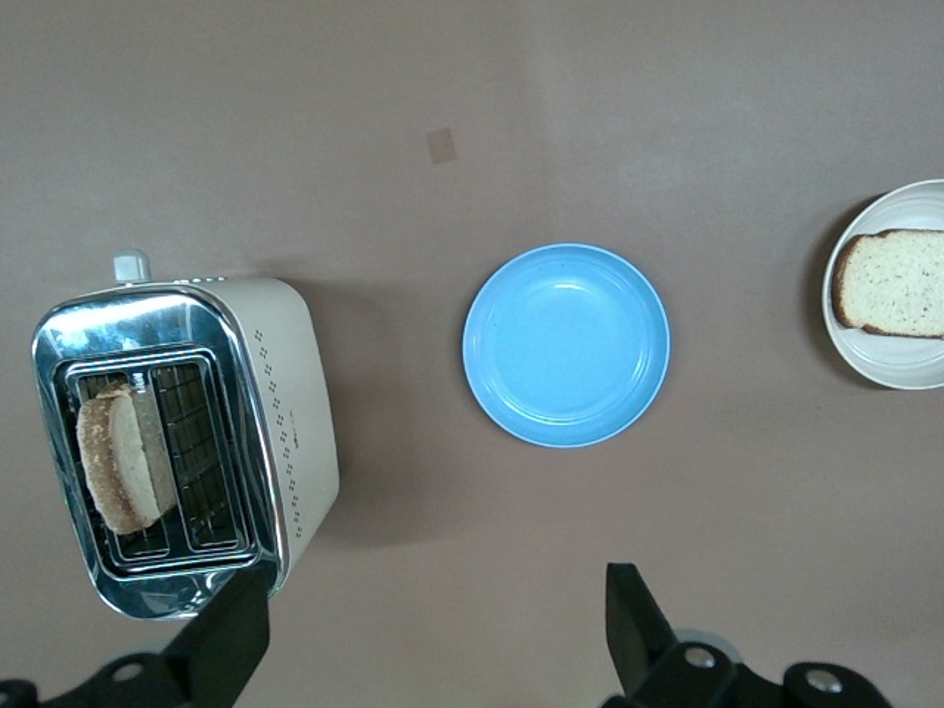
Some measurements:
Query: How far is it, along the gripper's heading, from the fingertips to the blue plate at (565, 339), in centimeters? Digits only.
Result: 40.6
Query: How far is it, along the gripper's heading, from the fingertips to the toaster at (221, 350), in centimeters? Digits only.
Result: 23.2
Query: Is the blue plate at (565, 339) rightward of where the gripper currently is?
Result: Yes.
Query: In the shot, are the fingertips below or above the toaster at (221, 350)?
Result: Below.
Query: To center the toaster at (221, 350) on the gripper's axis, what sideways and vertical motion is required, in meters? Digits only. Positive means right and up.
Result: (-0.165, 0.049)
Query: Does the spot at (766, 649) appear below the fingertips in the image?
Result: Yes.
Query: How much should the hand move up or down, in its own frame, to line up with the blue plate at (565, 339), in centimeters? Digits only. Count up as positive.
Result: 4.7
